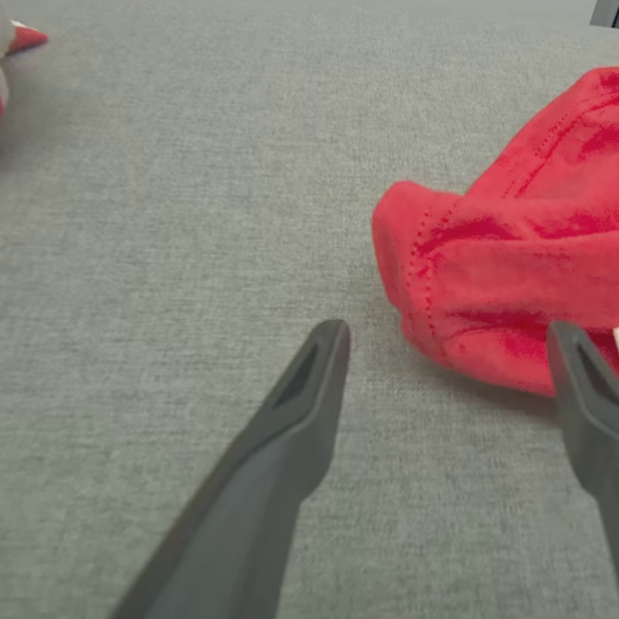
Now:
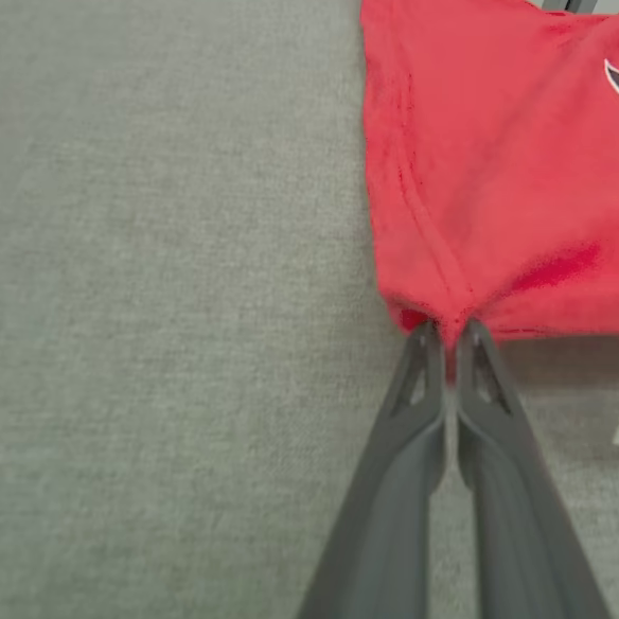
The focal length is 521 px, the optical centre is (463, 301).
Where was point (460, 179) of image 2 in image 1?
[538, 154]
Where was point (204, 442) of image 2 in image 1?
hidden
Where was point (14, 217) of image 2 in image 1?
[148, 195]
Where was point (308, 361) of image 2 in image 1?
hidden
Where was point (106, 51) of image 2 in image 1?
[212, 64]
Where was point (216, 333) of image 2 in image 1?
[330, 286]
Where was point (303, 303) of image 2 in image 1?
hidden
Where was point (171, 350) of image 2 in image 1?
[292, 299]
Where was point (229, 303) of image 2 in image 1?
[339, 261]
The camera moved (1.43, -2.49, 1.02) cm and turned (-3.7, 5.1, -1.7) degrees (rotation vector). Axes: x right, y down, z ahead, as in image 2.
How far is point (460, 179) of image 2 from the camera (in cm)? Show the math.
In image 1: (538, 154)
Lens distortion: small
Corrected for the turn = (538, 154) rotated by (3.7, -5.1, 1.7) degrees = (497, 120)
Disparity in y = 120 - 179 = -59 px
Pixels from centre = 120 - 301 = -181 px
Depth = (focal length × move down - pixels from centre × move ahead) / disparity = (521 × (-2.49) - (-181) × 1.02) / (-59) = (-1297.29 - (-184.62)) / (-59) = -1112.67 / (-59) = 18.9 cm
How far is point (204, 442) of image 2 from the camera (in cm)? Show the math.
In image 1: hidden, so can't triangulate
Estimated depth ≈ 12.7 cm
